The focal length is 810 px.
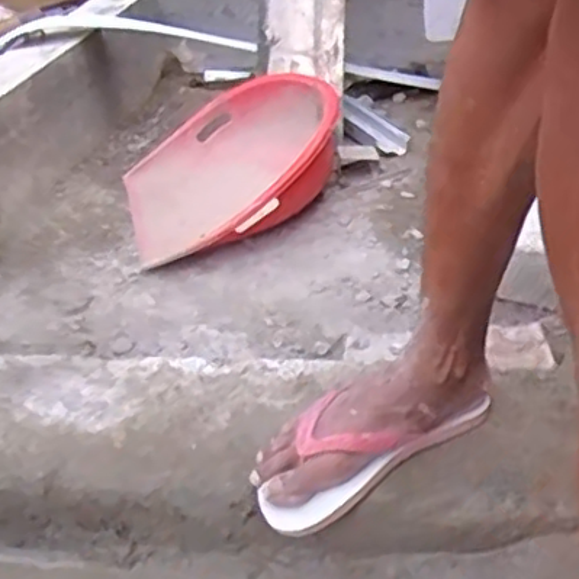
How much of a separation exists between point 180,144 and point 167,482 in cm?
89.3

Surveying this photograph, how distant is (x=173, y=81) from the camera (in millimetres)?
2026

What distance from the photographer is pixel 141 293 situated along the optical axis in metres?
1.24

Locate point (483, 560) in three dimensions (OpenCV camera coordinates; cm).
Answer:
(16.8, 23.2, 71.9)

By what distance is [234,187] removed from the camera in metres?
1.39

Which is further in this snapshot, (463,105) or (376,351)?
(376,351)

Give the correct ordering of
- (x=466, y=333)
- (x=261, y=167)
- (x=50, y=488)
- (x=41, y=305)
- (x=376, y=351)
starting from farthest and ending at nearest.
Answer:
(x=261, y=167) > (x=41, y=305) > (x=376, y=351) > (x=50, y=488) > (x=466, y=333)

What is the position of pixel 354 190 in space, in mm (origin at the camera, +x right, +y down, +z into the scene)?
(118, -179, 1457)

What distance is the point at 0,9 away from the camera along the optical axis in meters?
2.10

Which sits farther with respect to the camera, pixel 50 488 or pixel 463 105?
pixel 50 488

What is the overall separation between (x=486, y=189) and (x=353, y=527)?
33.5cm

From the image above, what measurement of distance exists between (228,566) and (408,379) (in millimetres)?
246

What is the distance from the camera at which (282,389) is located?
0.86 m

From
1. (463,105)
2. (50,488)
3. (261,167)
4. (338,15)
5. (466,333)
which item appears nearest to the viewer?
(463,105)

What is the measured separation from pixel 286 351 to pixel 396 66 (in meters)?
1.05

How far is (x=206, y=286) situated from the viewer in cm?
123.7

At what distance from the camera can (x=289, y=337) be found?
1.10 meters

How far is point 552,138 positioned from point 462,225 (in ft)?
1.05

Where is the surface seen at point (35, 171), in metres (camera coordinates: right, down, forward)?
(-0.470, -0.219, 1.504)

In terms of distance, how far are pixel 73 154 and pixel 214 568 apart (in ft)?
3.48

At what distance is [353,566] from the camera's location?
0.75 metres

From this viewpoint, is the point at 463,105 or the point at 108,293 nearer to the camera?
the point at 463,105

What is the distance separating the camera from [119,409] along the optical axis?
0.87 metres
